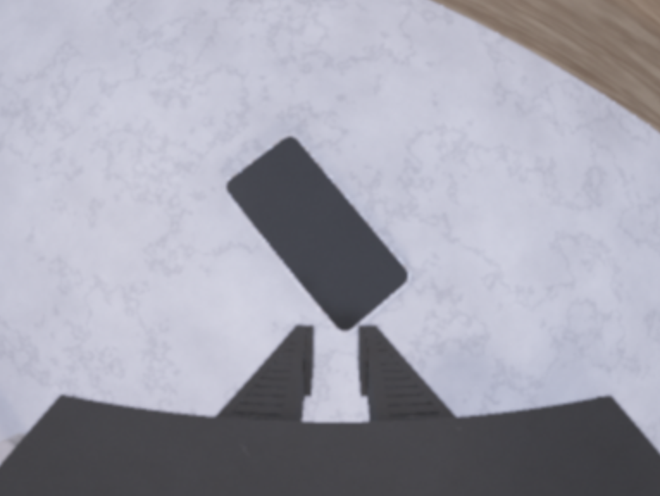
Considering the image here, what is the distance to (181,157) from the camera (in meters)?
0.33

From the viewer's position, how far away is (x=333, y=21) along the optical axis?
0.35m

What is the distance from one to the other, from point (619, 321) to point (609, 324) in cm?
1.3

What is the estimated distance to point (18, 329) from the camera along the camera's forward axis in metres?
0.31

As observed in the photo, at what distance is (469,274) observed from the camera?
338 mm

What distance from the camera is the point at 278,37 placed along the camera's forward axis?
347 millimetres

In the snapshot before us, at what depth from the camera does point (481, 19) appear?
2.283 feet

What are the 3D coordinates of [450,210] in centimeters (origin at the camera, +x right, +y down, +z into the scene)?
(9.4, -2.8, 34.2)

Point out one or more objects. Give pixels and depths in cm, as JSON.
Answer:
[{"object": "phone", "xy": [317, 233], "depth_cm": 32.5}]

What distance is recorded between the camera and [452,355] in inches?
13.04

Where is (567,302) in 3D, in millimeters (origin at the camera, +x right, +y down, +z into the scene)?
(198, 50, 341)

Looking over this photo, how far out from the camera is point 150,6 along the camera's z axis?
343 millimetres

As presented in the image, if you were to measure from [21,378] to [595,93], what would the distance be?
57.6 cm
